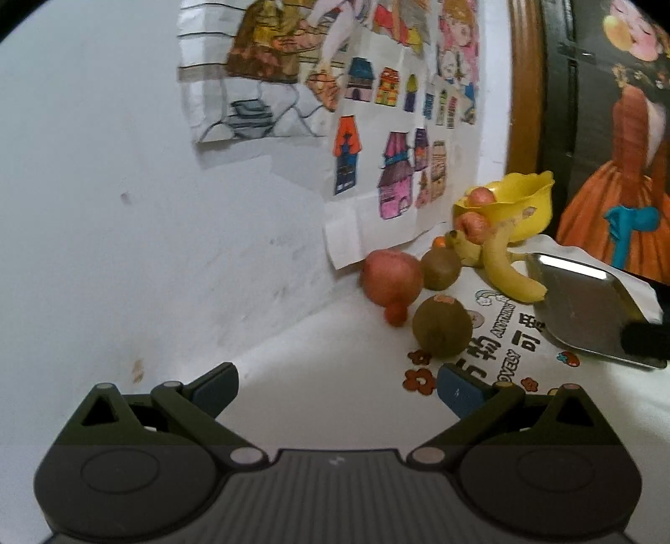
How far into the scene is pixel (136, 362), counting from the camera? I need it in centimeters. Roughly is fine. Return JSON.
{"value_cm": 19}
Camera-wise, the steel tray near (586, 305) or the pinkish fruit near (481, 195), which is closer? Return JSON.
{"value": "steel tray"}
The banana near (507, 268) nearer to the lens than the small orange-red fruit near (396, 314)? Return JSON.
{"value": false}
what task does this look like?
probably picking up and sorting fruit
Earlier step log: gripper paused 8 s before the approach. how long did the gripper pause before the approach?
8 s
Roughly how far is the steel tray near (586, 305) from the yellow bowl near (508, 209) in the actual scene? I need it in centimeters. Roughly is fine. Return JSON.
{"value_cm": 22}
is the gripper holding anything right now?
no, it's empty
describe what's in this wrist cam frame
A black two-finger gripper faces a white-covered surface with assorted fruit, a yellow bowl and a metal tray, next to a wall with colorful drawings on it.
